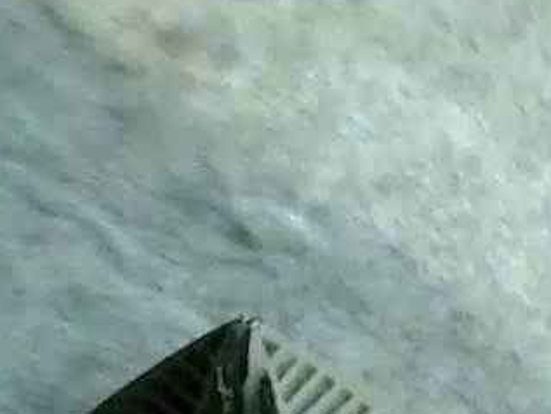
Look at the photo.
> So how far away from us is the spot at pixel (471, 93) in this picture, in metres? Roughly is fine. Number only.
0.15
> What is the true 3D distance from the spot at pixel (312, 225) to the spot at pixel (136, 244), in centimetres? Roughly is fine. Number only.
4
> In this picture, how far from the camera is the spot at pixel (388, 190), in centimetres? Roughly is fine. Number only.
16
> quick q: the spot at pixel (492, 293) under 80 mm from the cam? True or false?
False
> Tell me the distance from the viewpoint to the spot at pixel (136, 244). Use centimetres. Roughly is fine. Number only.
16
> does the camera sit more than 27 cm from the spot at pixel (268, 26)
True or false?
False
